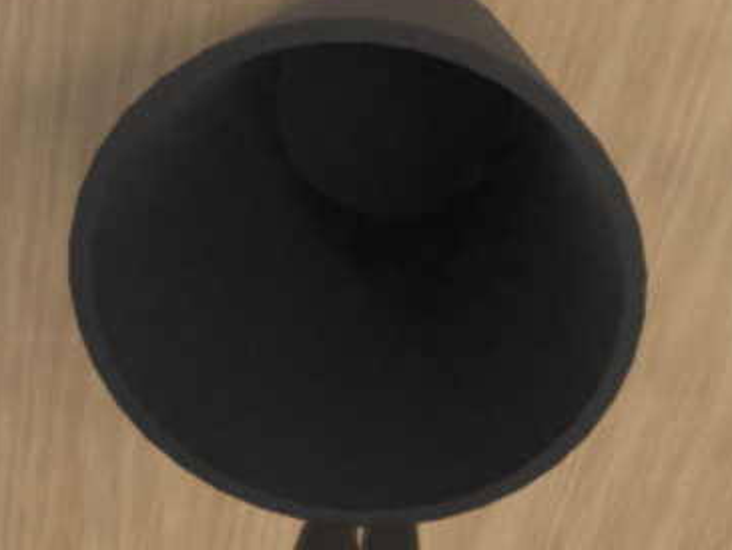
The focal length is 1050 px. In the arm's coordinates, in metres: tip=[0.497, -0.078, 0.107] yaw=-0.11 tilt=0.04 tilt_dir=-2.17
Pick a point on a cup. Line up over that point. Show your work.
Cup: at (359, 259)
Going straight down, the gripper lands at: (411, 159)
Offset right in the image ≈ -0.011 m
Offset up in the image ≈ -0.014 m
Image right, in the arm's axes = (cos(yaw), sin(yaw)) = (cos(-0.11), sin(-0.11)) = (0.994, -0.110)
Image up, in the arm's axes = (-sin(yaw), cos(yaw)) = (0.110, 0.994)
Move = offset right × image right + offset up × image up = -0.011 × (0.994, -0.110) + (-0.014) × (0.110, 0.994) = (-0.012, -0.013) m
New position = tip + move = (0.497, -0.078) + (-0.012, -0.013) = (0.485, -0.091) m
Length of the move = √((-0.012)² + (-0.013)²) = 0.018 m
Lined up before moving (within 0.02 m)? 0.018 < 0.02, so yes
